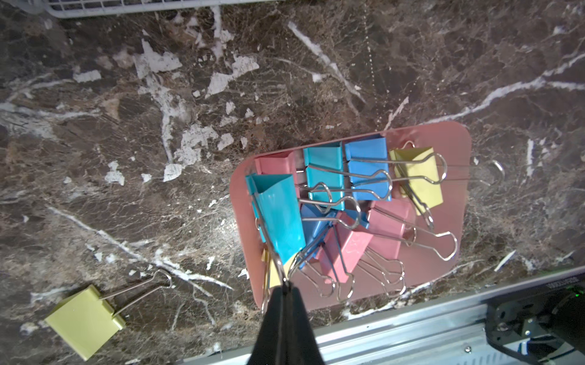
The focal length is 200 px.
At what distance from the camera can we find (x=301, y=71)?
0.16 metres

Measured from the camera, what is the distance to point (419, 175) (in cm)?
16.8

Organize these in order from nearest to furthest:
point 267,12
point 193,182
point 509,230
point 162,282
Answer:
point 267,12
point 193,182
point 162,282
point 509,230

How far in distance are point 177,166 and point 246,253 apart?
0.10 m

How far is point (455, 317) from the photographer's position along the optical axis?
25.7 cm

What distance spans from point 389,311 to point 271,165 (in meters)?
0.22

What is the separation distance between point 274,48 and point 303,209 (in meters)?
0.12

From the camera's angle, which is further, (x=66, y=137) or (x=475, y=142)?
(x=475, y=142)

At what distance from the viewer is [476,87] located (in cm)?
18.3

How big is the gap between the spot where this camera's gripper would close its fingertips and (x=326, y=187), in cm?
9.6

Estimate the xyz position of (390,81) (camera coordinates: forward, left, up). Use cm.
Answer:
(17.3, -8.9, 7.9)

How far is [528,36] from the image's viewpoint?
0.18 meters

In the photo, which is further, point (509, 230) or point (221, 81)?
point (509, 230)

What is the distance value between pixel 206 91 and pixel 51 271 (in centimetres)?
20.3

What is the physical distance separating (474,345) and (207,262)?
1.187 feet

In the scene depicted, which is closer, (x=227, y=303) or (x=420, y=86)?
(x=420, y=86)

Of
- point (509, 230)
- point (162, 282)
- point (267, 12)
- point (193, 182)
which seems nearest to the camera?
point (267, 12)

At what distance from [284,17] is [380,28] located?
0.250ft

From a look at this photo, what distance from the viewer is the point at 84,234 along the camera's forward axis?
17.5 cm

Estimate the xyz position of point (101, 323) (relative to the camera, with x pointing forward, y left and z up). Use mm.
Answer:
(188, 170, -123)

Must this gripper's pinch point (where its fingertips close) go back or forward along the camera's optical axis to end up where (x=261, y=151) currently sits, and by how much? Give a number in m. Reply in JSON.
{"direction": "forward", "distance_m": 0.080}

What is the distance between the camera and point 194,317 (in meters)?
0.21

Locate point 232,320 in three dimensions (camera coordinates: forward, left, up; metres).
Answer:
(0.217, 0.057, -0.138)

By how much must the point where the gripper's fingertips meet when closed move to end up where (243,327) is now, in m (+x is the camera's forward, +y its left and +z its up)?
(0.126, 0.045, -0.097)

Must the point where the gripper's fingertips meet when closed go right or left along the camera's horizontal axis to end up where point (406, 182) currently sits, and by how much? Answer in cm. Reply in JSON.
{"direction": "right", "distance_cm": 10.1}

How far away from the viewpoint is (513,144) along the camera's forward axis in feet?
0.67

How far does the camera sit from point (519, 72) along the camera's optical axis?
185 mm
